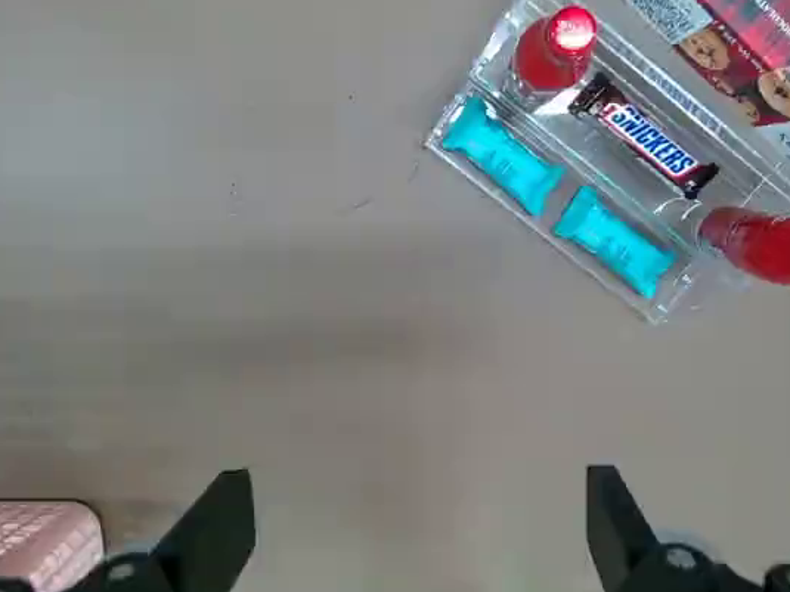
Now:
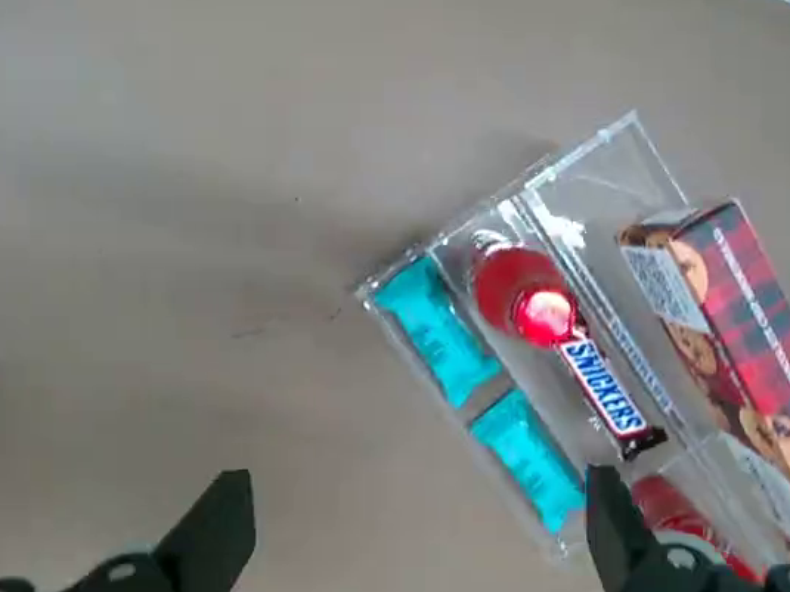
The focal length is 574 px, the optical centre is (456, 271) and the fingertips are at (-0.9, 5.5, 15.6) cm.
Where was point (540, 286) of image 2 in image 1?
[561, 20]
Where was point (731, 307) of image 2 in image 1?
out of view
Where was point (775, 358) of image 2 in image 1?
[771, 19]
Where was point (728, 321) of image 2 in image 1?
[723, 2]
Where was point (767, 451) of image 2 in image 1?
[788, 107]
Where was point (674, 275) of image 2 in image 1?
out of view
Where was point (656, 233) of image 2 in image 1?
out of view
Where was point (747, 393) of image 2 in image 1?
[757, 58]
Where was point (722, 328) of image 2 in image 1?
[720, 10]
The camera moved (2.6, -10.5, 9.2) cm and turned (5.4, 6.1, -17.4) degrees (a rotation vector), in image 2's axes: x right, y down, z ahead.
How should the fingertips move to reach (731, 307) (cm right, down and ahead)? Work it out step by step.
Same point in image 1: out of view, so can't triangulate
Estimated depth ≈ 28.1 cm
Right of the camera = (x − centre x) × depth ÷ focal length = (731 − 456) × 28.1 ÷ 574 = 13.5 cm
Down from the camera = (y − centre y) × depth ÷ focal length = (307 − 271) × 28.1 ÷ 574 = 1.8 cm
From the fingertips = (right, down, depth) − fingertips = (13.5, 1.8, 28.1) − (-0.9, 5.5, 15.6) = (14.4, -3.7, 12.5) cm
Between the fingers? no
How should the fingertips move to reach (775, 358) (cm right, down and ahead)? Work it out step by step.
Same point in image 1: (771, 19)
Lens distortion: small
With the camera's turn undone = (771, 19) rotated by (-5.4, -6.1, 17.4) degrees = (736, 179)
Parallax in y = 179 − 358 = -179 px
Pixels from centre = 179 − 271 = -92 px
Depth = (focal length × move down − pixels from centre × move ahead) ÷ parallax = (574 × (-10.5) − (-92) × 9.2) ÷ (-179) = (-6027 − (-846.4)) ÷ (-179) = -5180.6 ÷ (-179) = 28.9 cm
Right of the camera = (x − centre x) × depth ÷ focal length = (775 − 456) × 28.9 ÷ 574 = 16.1 cm
Down from the camera = (y − centre y) × depth ÷ focal length = (358 − 271) × 28.9 ÷ 574 = 4.4 cm
From the fingertips = (right, down, depth) − fingertips = (16.1, 4.4, 28.9) − (-0.9, 5.5, 15.6) = (17.0, -1.1, 13.3) cm
Between the fingers? no
